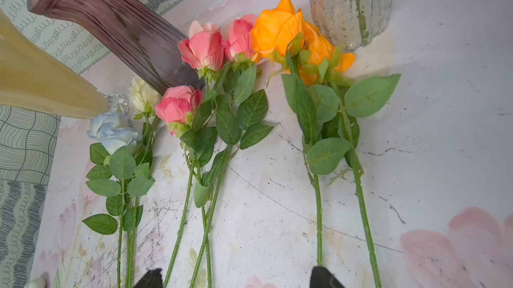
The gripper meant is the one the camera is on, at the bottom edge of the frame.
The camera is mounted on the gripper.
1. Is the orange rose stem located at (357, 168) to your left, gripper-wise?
No
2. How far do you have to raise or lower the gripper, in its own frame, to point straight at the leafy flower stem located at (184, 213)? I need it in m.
Down 0.130 m
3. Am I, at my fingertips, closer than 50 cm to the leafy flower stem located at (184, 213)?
Yes
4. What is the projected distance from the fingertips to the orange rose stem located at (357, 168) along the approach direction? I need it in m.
About 0.115 m
